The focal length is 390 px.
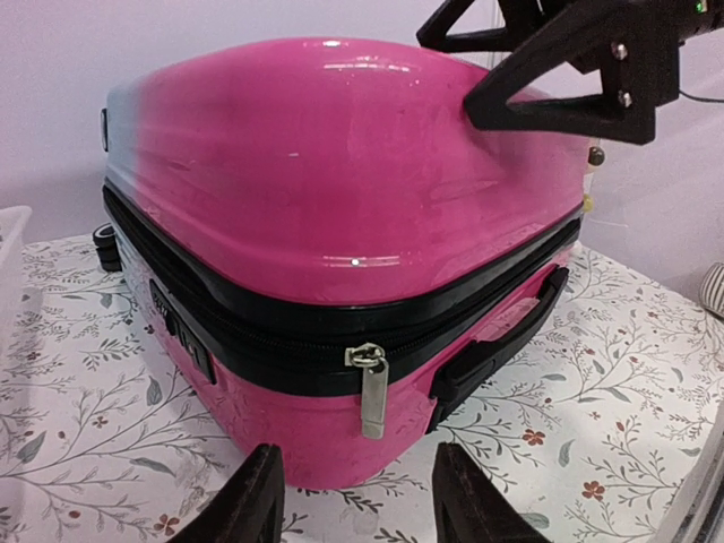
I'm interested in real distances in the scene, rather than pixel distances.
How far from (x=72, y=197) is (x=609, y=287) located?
0.849 metres

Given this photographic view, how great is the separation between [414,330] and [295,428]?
0.227 ft

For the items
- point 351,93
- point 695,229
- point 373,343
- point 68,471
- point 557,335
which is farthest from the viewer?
point 695,229

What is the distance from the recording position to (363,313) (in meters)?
0.143

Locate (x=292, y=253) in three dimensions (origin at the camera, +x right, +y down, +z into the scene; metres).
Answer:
(-0.023, -0.004, 0.135)

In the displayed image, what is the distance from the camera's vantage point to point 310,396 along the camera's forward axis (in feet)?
0.489

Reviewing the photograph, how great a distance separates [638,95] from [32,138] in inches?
27.73

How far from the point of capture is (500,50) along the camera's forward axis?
0.196 m

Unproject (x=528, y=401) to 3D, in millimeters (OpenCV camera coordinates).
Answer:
(141, 112, 286)

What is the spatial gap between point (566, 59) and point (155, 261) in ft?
0.760

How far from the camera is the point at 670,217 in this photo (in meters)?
0.532

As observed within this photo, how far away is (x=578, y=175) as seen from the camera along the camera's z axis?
27.6 centimetres

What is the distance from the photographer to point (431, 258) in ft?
0.496

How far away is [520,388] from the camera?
0.301 metres

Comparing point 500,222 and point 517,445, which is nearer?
point 500,222

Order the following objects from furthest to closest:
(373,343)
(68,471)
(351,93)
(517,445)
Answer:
(517,445)
(68,471)
(373,343)
(351,93)

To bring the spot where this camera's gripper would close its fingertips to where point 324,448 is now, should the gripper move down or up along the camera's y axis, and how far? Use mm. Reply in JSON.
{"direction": "down", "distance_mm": 35}

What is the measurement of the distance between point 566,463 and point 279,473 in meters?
0.232

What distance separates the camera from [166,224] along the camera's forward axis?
198 mm

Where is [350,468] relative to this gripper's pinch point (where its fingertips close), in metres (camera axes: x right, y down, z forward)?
(-0.005, 0.054, 0.089)

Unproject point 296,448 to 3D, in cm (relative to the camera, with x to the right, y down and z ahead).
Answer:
(-2.9, 8.7, 16.9)

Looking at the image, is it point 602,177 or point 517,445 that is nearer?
point 517,445

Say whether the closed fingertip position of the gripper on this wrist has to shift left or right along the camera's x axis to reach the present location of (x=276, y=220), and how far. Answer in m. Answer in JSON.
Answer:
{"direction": "left", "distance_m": 0.029}

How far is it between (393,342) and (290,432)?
2.59 inches

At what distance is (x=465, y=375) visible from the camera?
198 millimetres

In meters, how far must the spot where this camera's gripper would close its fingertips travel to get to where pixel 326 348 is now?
0.057

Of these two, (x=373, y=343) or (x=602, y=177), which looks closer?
(x=373, y=343)
